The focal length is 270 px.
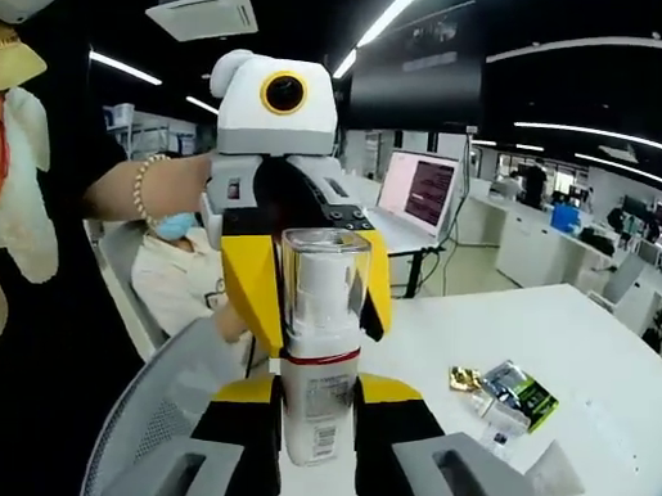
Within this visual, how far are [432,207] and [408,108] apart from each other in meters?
0.284

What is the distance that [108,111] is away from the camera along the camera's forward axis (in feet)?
11.397

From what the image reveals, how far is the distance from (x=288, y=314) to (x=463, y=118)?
59.0 centimetres

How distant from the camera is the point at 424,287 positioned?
2.422 m

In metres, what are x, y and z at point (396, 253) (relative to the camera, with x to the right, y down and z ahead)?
(0.165, 0.014, 0.672)

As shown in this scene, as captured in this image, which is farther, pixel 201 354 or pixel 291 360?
pixel 201 354

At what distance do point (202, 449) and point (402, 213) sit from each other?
846 mm

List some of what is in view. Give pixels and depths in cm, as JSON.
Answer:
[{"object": "packet", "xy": [505, 393], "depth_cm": 36.3}, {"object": "white bottle", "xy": [322, 370], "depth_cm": 8.6}]

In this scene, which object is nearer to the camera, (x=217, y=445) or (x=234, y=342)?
(x=217, y=445)

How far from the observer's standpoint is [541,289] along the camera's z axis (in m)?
0.770

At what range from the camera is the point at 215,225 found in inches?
4.60

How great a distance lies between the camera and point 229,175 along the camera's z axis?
14.1cm

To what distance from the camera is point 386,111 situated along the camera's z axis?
747mm

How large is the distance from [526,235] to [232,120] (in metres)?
3.017

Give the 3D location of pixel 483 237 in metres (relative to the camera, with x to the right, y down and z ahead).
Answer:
(2.269, -0.176, 3.583)

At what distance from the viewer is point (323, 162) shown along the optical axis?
17.3 cm

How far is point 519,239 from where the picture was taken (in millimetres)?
2416

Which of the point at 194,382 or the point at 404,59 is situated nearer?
the point at 194,382
